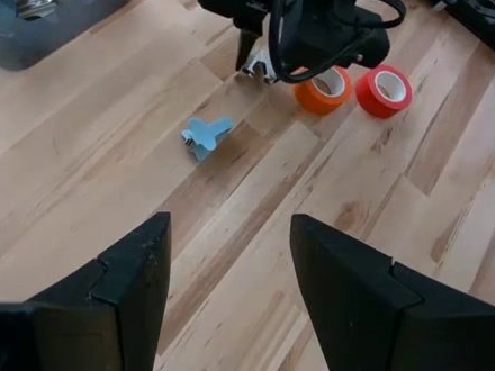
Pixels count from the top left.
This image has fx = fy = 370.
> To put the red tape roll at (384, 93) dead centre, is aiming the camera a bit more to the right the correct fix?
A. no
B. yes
B
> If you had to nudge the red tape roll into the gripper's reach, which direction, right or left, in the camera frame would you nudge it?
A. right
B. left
B
